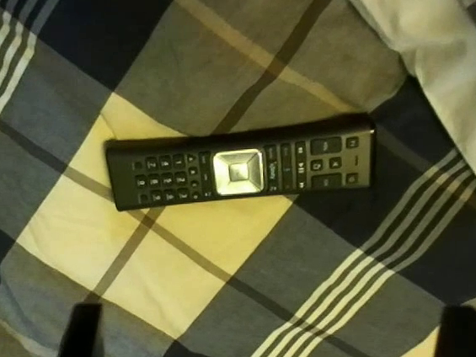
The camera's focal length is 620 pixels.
To fit around the black remote at pixel (152, 178), the fingers should spread 48mm.
Measured end to end, the black remote at pixel (152, 178) is approximately 188mm.
In the real scene, the bed at pixel (78, 249) and the black remote at pixel (152, 178) are separated by 91mm, point to point.
Looking through the camera, the bed at pixel (78, 249) is about 497mm away.
